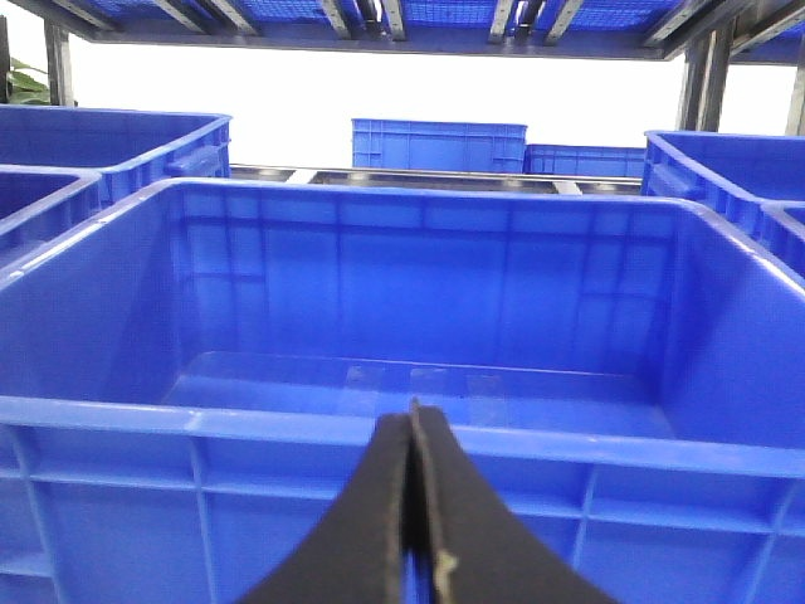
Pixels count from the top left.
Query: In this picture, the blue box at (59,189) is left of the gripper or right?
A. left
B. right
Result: A
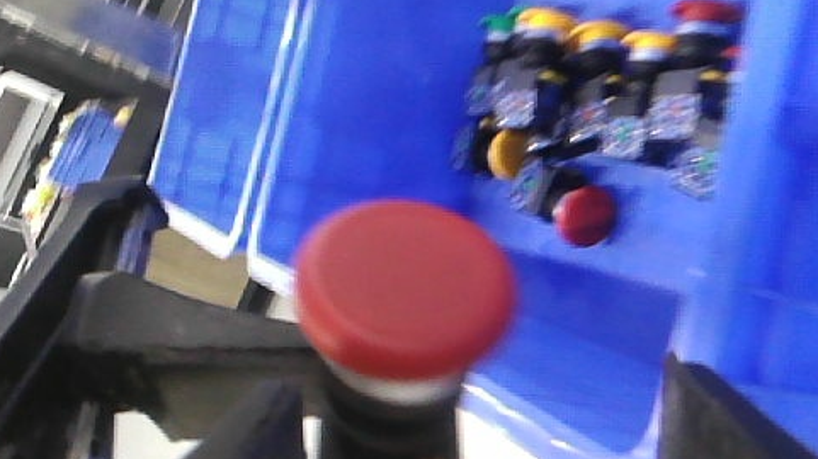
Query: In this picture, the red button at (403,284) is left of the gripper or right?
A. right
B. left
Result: B
